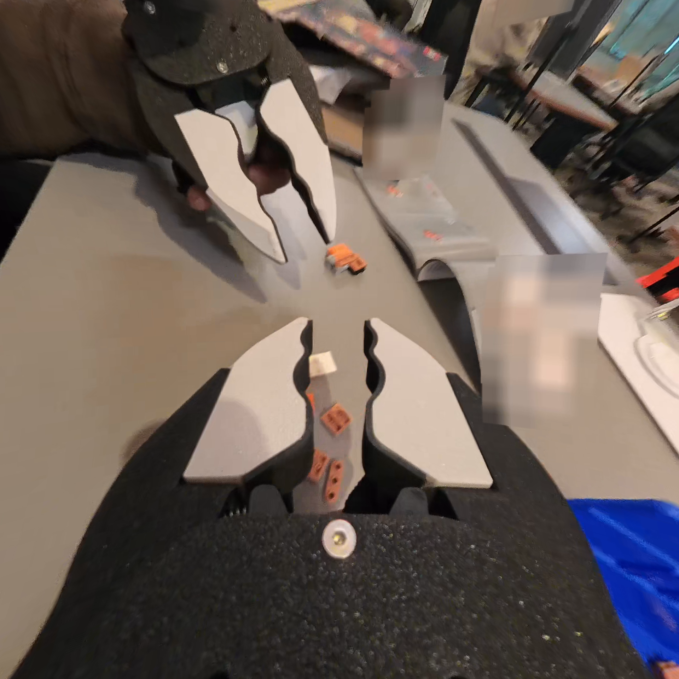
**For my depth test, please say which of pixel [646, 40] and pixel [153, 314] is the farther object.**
Probably pixel [646, 40].

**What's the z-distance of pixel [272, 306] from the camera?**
That's 229 millimetres.

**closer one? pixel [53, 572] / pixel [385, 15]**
It's pixel [53, 572].

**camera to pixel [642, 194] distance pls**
Around 4049 millimetres.

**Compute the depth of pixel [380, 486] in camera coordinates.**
The depth is 76 millimetres.

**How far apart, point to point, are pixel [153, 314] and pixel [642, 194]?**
Straight line: 6220 millimetres.

